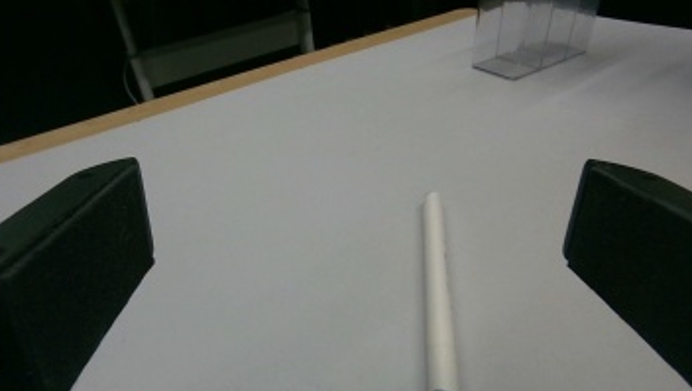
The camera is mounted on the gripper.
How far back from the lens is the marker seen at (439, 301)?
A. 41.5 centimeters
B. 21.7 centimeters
B. 21.7 centimeters
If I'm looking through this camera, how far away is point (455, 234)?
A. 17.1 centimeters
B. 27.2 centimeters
B. 27.2 centimeters
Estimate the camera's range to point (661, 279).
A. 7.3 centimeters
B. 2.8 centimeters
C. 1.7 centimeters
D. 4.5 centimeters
A. 7.3 centimeters
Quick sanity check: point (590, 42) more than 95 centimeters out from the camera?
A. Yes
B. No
B. No
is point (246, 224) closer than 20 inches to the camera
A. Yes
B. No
A. Yes
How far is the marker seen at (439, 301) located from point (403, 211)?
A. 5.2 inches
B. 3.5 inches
B. 3.5 inches
